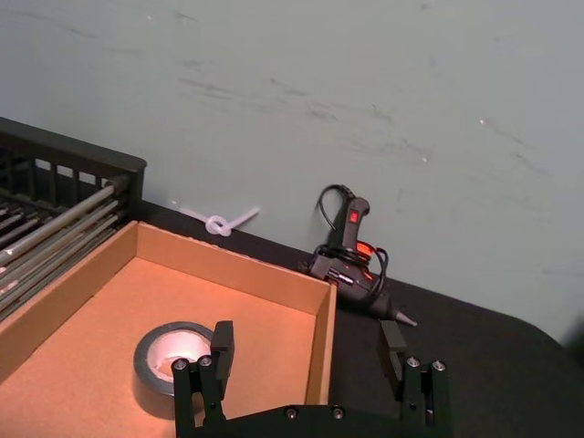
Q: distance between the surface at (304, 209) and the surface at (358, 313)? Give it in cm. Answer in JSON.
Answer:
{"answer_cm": 13.1}
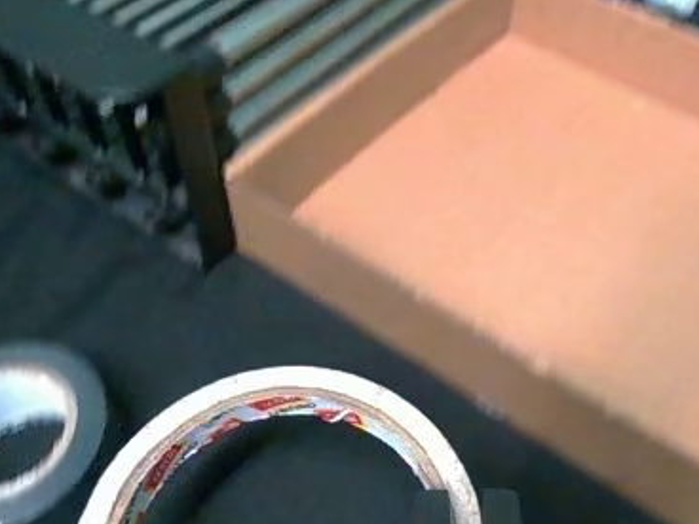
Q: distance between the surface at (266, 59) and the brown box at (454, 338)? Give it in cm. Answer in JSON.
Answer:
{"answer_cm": 11.7}
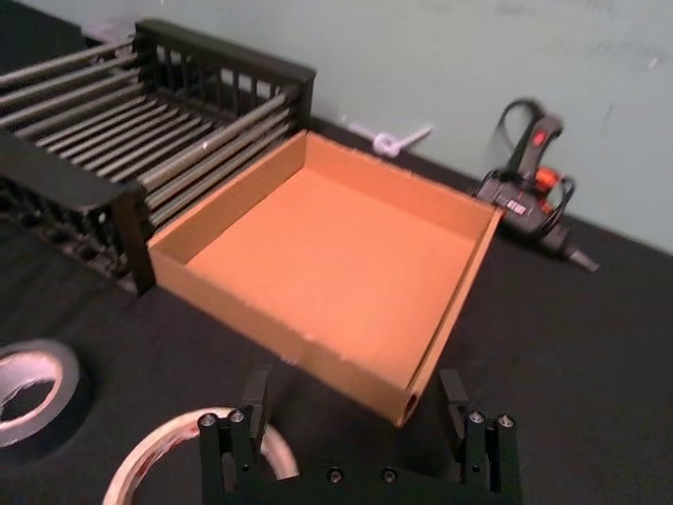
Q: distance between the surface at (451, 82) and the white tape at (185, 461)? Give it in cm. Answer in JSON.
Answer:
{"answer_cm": 39.2}
